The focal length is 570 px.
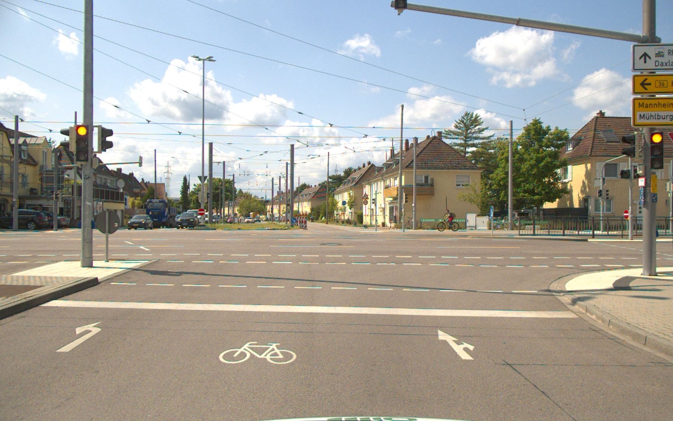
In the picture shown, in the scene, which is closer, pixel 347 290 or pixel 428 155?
pixel 347 290

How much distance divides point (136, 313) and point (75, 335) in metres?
1.44

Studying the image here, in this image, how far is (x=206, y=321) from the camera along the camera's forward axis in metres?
7.53

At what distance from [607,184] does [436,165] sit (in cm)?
1941

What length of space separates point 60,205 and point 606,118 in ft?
185

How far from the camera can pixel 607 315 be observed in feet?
26.9

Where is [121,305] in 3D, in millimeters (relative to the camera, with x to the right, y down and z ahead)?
(-3299, 1405, 8464)

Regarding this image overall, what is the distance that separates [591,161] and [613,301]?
43.8 m

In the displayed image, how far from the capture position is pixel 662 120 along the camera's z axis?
12.8m

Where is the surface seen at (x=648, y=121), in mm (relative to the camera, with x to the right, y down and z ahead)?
(6966, -1861, 12863)

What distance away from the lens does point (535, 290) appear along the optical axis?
11027 millimetres

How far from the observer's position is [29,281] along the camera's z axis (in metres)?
9.91

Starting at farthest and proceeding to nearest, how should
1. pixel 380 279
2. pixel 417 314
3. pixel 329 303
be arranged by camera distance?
pixel 380 279
pixel 329 303
pixel 417 314

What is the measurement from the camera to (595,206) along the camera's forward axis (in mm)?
49166

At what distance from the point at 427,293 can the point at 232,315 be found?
3962 mm

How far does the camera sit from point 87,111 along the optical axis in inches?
520

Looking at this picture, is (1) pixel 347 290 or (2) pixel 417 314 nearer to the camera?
(2) pixel 417 314

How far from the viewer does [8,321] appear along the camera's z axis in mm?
7190

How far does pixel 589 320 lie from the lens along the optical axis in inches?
325

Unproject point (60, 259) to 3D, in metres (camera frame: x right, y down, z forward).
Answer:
(-7.64, 1.36, 15.35)

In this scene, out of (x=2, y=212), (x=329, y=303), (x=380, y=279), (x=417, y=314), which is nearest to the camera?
(x=417, y=314)

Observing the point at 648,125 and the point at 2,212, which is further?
the point at 2,212

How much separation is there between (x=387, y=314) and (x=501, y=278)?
5.31m
